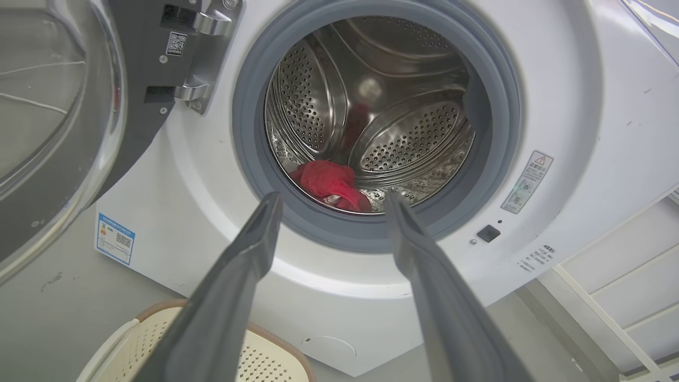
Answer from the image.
In this picture, how far from the camera is the surface at 78,161, in millimetres? Answer: Roughly 173mm from the viewpoint.
Determine whether the washing machine at 583,106 is positioned at a distance of less than 600mm from the camera. Return a boolean. Answer: true
So is the clothes at 329,182 further from the camera than 680mm, would you say? Return a boolean. Answer: false
Depth-wise, the surface at 550,44 or the surface at 60,160: which comes first? Answer: The surface at 60,160 is closest.
How far is the surface at 45,124 away from the washing machine at 583,106, in millimetres? Answer: 482mm
Depth reading at the surface at 45,124, in millimetres? Answer: Depth: 189mm.
